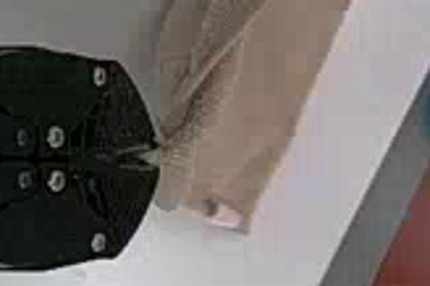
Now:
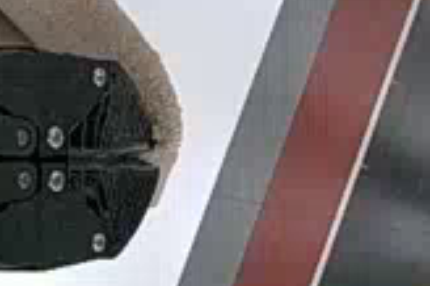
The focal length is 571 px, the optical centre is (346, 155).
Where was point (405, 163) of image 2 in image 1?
out of view
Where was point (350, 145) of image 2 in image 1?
out of view
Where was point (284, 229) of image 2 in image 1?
out of view
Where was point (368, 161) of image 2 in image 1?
out of view
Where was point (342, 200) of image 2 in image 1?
out of view
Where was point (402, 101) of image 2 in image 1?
out of view
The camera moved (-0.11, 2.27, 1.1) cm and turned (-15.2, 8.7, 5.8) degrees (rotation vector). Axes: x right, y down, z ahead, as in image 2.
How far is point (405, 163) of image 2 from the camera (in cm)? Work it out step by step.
In image 1: out of view, so can't triangulate
Depth by eye ≈ 401.2 cm
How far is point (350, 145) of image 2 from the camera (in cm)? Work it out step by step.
In image 1: out of view, so can't triangulate
Depth by eye ≈ 301.0 cm
